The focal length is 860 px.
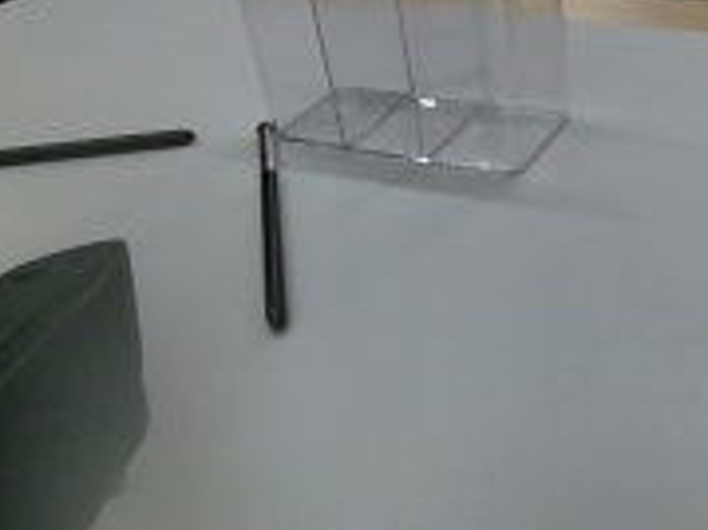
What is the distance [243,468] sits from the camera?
24.1 centimetres

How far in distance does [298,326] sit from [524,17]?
138mm

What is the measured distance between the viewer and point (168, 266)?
0.331 meters

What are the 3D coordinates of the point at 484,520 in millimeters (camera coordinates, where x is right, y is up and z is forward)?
(32, -62, 210)

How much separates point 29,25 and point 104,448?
0.589m

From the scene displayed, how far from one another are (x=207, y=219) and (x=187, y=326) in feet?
0.225

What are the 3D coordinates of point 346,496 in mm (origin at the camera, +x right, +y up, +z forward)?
(-1, -59, 226)

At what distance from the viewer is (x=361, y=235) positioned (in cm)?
32.3

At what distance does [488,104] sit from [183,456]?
166 mm

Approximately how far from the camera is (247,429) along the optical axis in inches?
9.98

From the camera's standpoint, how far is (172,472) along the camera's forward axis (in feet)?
0.806

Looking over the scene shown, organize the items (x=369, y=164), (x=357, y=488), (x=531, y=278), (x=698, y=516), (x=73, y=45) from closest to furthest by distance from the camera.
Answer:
(x=698, y=516), (x=357, y=488), (x=531, y=278), (x=369, y=164), (x=73, y=45)

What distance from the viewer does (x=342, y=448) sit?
0.239 metres

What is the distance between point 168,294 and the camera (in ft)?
1.034

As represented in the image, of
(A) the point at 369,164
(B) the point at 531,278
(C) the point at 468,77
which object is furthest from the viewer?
(A) the point at 369,164

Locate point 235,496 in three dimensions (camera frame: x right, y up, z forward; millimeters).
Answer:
(-30, -60, 234)

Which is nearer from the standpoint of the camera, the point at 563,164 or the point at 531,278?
the point at 531,278

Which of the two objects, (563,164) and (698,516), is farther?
(563,164)

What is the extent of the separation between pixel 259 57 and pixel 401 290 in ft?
0.472

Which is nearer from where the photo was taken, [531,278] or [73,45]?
[531,278]

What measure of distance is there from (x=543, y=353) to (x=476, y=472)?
1.86 inches

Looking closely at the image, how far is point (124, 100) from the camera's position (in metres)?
0.472

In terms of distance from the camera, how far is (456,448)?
0.230 m
